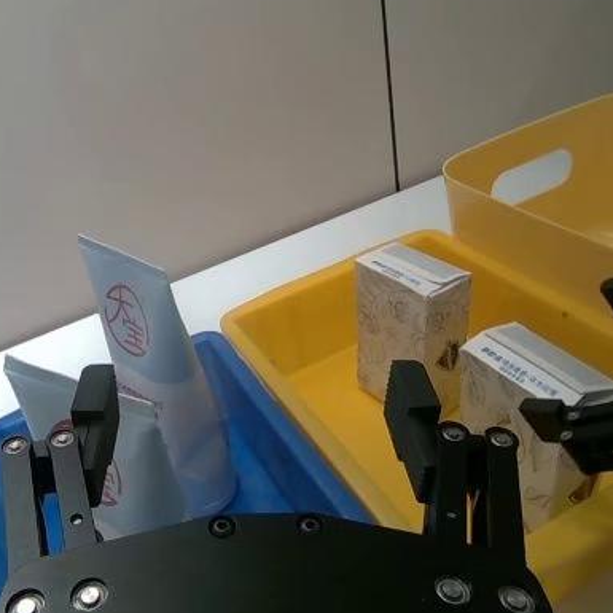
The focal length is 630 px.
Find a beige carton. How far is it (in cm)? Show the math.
Location: (413, 298)
Edges: (356, 321), (466, 332)
Apparent span = sqrt((466 - 356)**2 + (332 - 321)**2) = 111 px
True span ~ 6.7 cm
Depth = focal length * true span / apparent span = 630 * 6.7 / 111 = 38.0 cm
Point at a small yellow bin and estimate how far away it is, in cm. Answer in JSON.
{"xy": [296, 336], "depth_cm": 44.8}
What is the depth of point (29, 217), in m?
0.514
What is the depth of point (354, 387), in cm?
44.1
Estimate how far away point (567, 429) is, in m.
0.219
